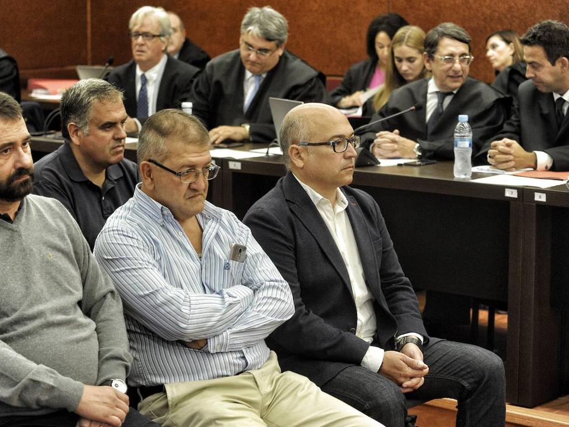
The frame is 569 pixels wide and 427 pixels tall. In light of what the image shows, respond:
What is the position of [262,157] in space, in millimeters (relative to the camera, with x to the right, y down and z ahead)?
(-88, -225, 3932)

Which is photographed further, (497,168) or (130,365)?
(497,168)

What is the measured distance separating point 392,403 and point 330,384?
0.16 meters

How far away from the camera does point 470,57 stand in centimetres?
404

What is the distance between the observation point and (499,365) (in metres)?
2.53

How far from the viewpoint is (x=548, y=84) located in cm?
364

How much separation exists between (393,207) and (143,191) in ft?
5.29

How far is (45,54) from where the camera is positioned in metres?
7.74

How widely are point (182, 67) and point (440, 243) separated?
2.09 meters

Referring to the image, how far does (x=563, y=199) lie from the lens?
302 cm

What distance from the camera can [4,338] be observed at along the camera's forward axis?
6.16ft

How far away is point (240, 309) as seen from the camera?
215cm

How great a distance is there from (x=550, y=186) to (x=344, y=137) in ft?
2.96

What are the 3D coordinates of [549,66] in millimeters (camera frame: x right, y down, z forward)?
(964, -535, 3589)

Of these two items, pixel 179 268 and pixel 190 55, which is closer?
pixel 179 268

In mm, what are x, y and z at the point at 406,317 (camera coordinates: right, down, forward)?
(321, 273, 2586)

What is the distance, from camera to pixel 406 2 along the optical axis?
6306 mm

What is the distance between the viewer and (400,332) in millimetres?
2558

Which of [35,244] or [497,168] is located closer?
[35,244]

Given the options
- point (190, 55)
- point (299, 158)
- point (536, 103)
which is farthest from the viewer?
point (190, 55)

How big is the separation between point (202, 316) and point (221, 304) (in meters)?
0.06

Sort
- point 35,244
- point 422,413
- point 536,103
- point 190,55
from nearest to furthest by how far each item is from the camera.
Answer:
point 35,244
point 422,413
point 536,103
point 190,55

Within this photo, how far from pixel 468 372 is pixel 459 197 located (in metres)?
1.14
